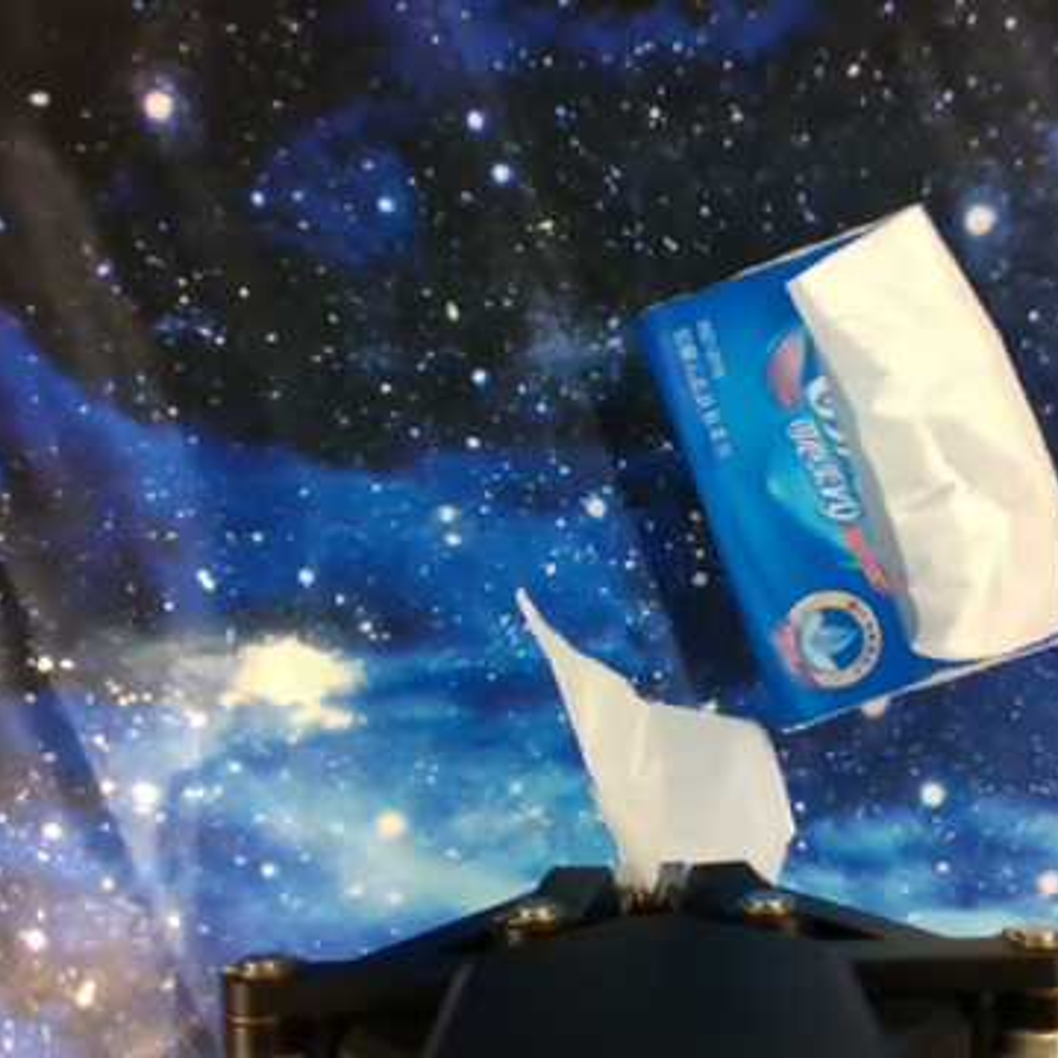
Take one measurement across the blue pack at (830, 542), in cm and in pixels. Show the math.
Actual span ≈ 13.5 cm
Edges: (747, 274), (878, 698)
Span in the image = √((878 − 747)² + (698 − 274)²) = 444 px
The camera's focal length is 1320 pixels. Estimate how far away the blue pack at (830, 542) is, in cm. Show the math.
Distance from the camera = focal length × actual span / span in the image = 1320 × 13.5 / 444 = 40.1 cm
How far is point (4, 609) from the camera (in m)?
0.454
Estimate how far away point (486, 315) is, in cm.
43.9
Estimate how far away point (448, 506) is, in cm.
44.9
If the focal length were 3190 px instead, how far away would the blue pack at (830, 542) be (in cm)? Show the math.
Distance from the camera = focal length × actual span / span in the image = 3190 × 13.5 / 444 = 97.0 cm
